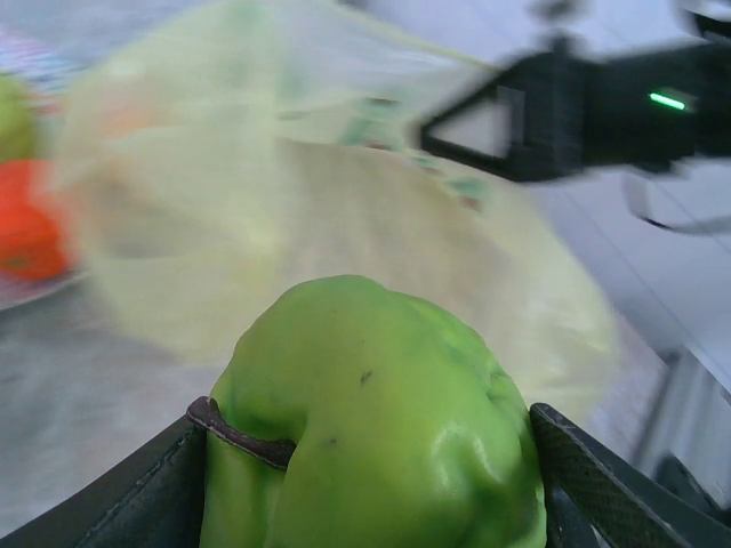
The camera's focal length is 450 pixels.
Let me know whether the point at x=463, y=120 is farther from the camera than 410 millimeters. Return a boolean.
false
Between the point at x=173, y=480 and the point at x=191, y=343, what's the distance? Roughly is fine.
228 millimeters
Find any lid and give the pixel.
not in this picture
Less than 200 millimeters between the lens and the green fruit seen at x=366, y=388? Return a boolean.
true
